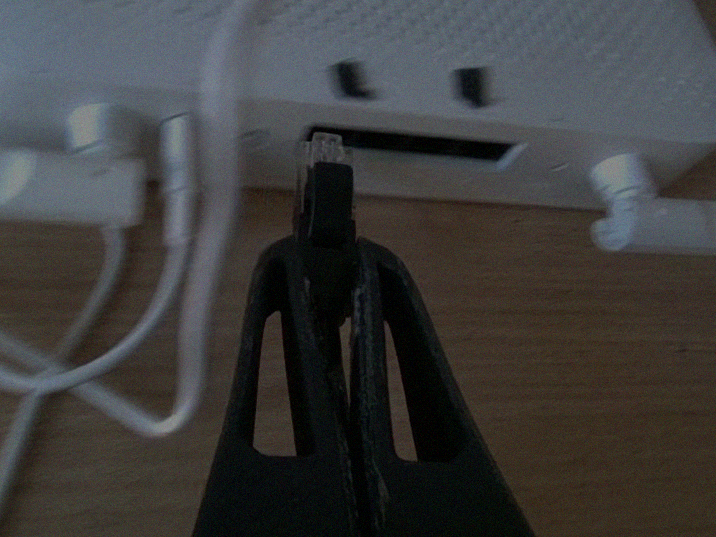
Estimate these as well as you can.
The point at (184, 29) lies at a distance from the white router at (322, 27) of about 3.0 centimeters.
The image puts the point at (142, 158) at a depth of 14.2 centimeters.
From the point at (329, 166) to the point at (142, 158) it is 4.7 centimeters.
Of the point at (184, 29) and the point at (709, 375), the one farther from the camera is the point at (709, 375).
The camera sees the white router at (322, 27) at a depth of 14.5 centimeters.
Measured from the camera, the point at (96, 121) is 12.6 centimeters away.
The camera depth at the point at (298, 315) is 10.5 centimeters.
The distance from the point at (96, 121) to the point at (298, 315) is 6.0 centimeters.
